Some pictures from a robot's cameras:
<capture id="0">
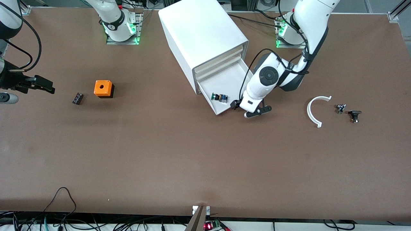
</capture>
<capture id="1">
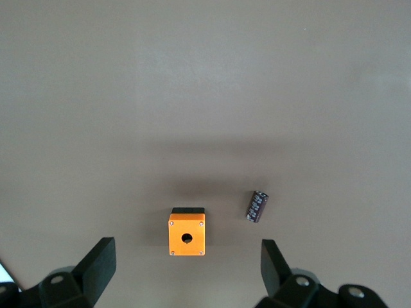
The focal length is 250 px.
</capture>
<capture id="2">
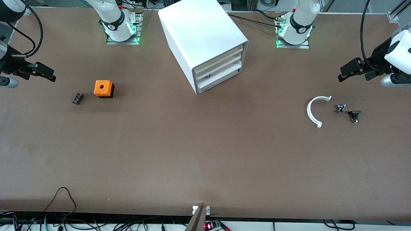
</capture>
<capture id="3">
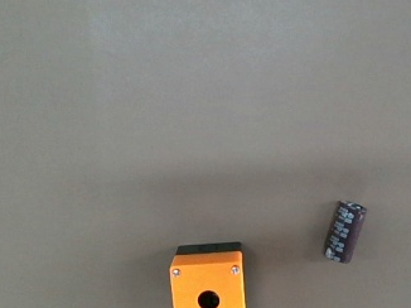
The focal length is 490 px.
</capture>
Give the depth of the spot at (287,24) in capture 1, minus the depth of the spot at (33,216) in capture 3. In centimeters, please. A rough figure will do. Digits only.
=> -8
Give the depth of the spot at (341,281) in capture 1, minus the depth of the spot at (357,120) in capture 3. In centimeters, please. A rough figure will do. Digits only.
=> 9
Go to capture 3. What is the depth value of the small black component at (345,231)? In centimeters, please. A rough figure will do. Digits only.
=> 50
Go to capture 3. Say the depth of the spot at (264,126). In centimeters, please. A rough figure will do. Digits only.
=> 51
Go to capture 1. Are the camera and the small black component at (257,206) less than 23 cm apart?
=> nope
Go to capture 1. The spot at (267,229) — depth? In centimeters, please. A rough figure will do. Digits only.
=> 56
